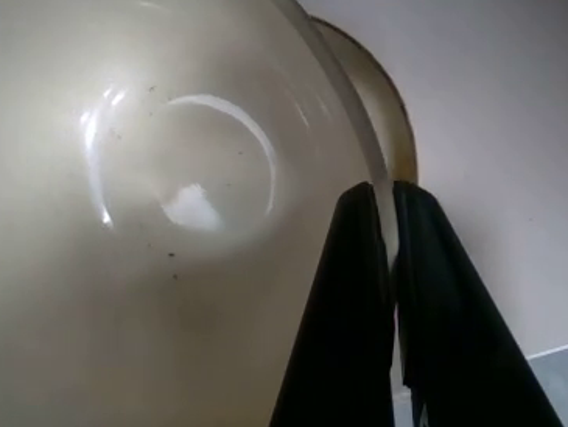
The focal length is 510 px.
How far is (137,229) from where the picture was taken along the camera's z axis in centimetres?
18.1

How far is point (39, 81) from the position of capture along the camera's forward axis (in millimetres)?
165

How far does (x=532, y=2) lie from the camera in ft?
0.534

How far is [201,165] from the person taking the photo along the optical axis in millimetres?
170

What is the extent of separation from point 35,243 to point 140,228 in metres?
0.032

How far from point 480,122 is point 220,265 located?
9.9cm

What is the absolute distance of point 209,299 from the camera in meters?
0.173

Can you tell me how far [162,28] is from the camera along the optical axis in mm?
153

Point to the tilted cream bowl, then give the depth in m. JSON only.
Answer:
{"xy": [119, 198], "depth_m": 0.180}

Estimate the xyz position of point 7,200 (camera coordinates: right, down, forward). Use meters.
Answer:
(-0.086, -0.004, 0.171)

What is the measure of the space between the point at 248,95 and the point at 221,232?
0.046 m

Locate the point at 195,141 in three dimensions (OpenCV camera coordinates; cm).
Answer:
(-2.8, -2.3, 16.9)

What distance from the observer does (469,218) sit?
0.521 feet

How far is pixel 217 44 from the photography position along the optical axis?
14.9cm

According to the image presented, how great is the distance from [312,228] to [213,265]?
0.040 meters
